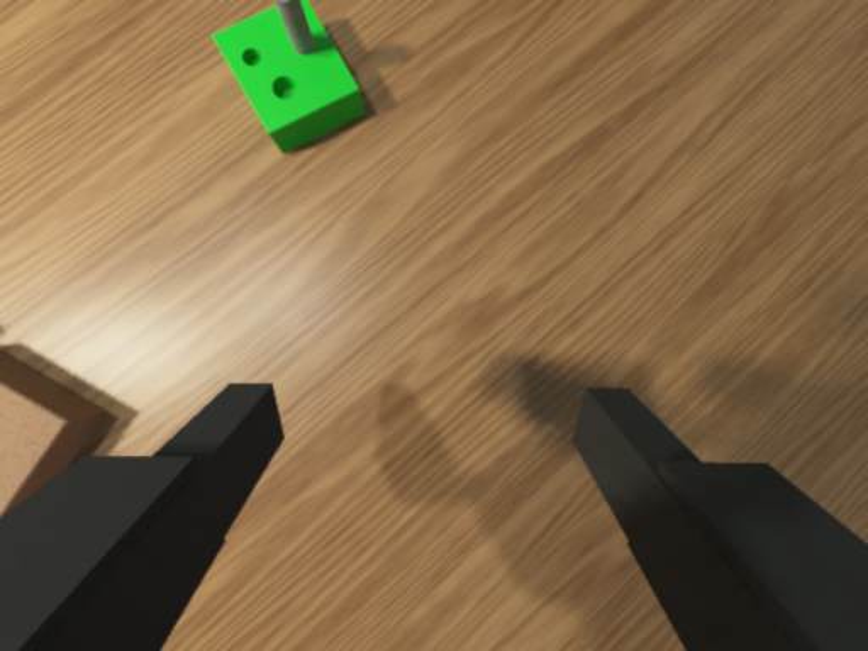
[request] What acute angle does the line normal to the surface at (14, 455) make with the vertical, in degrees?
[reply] 0
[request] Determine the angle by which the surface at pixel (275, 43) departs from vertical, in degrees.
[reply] 90
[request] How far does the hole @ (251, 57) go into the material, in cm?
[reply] 0.6
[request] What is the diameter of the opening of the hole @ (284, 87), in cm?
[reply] 1.3
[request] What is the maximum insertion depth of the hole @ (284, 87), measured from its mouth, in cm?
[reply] 0.7
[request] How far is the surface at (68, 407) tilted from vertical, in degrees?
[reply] 0
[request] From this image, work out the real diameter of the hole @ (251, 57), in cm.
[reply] 1.0
